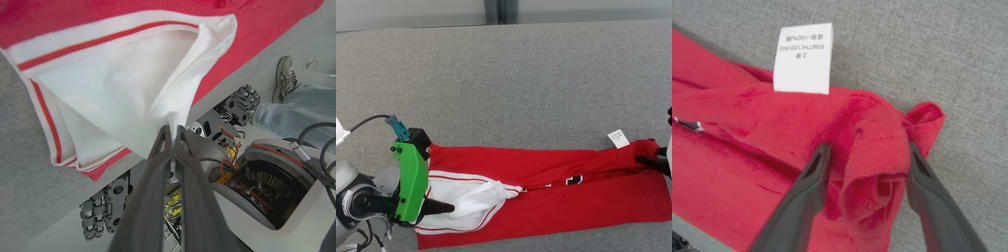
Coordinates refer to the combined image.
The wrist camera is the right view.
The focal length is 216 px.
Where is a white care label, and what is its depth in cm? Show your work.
Location: (803, 59)
Endpoints: (801, 91), (805, 25)
Size in the image = √((805 - 801)² + (91 - 25)²) = 66 px
Actual size ≈ 3.2 cm
Depth = focal length × actual size / size in the image = 216 × 3.2 / 66 = 10.5 cm
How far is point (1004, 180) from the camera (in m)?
0.116
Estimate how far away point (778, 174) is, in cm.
13.0
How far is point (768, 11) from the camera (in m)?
0.136
